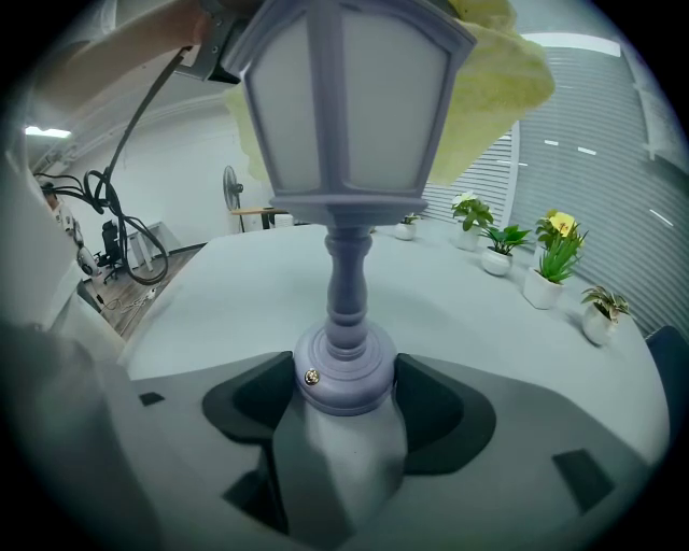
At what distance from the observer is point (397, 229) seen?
16.25 inches

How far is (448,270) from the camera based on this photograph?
10.32 inches

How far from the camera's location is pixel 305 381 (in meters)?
0.09

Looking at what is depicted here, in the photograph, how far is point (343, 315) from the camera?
0.07 m

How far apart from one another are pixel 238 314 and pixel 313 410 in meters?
0.13

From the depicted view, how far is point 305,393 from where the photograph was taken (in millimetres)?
83

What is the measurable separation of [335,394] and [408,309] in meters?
0.13

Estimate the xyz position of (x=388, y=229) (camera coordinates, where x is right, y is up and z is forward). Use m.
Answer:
(0.152, 0.151, 0.524)

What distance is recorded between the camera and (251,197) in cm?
262.1

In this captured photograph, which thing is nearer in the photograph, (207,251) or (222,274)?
(222,274)

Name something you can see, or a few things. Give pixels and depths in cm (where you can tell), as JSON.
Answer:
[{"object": "lamp", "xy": [346, 161], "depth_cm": 3.7}, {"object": "yellow cloth", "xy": [490, 76]}]

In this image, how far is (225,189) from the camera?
226.4cm

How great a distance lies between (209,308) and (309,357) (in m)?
0.17

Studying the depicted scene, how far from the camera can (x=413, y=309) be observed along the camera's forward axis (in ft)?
0.57

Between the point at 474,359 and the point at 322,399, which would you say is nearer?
the point at 322,399

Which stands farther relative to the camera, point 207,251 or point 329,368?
point 207,251

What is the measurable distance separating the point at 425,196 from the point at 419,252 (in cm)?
69.9

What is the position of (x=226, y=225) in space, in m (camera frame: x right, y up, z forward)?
(-2.182, 0.922, 2.594)
